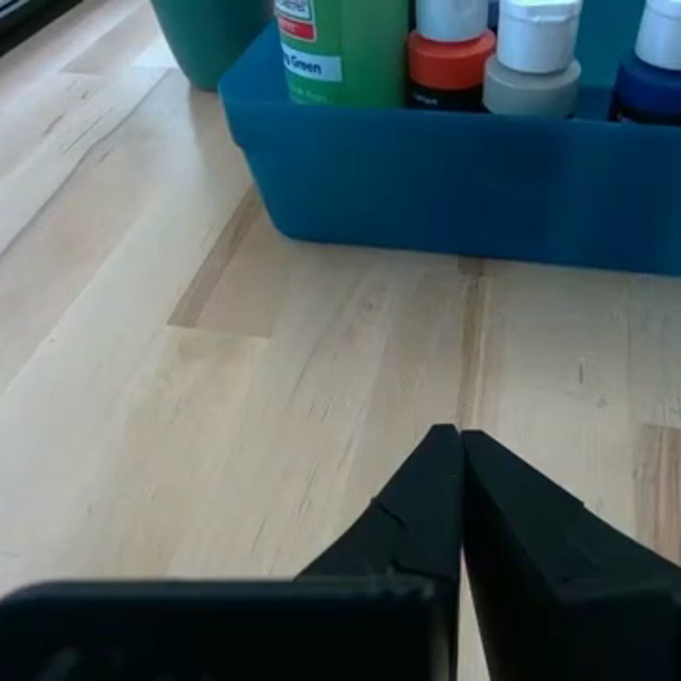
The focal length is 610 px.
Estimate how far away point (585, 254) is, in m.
0.250
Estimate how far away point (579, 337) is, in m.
0.232
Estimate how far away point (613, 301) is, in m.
0.244
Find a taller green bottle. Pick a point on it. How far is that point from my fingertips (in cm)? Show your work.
Where the fingertips would meet: at (459, 452), depth ≈ 11.0 cm
Taller green bottle: at (337, 48), depth ≈ 21.2 cm
Forward = object depth - fingertip depth = 21.2 - 11.0 = 10.2 cm
Right of the fingertips ≈ -3.3 cm
Down from the fingertips ≈ -12.3 cm
Total distance = √(forward² + right² + down²) = √(10.2² + (-3.3)² + (-12.3)²) = 16.3 cm
